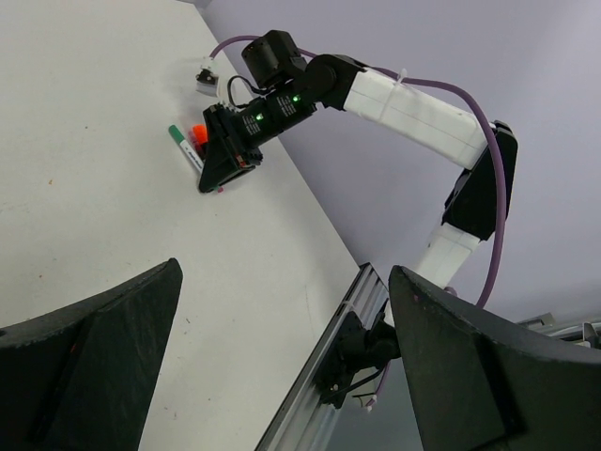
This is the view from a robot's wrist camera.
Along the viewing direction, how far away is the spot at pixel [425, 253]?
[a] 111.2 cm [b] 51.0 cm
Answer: [b]
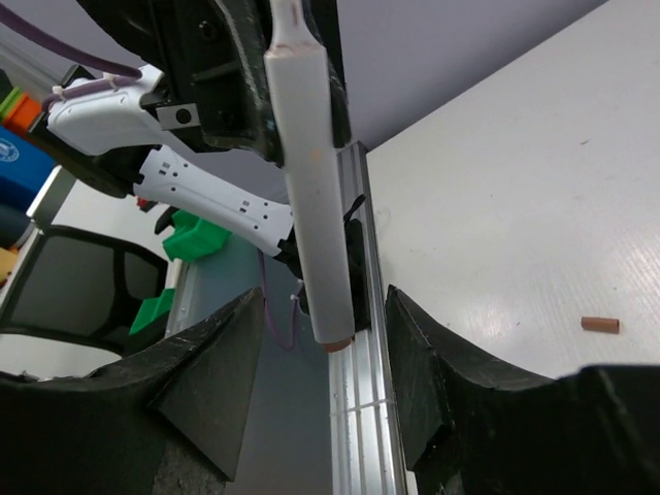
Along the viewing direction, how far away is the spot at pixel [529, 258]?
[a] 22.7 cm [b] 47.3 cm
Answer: [b]
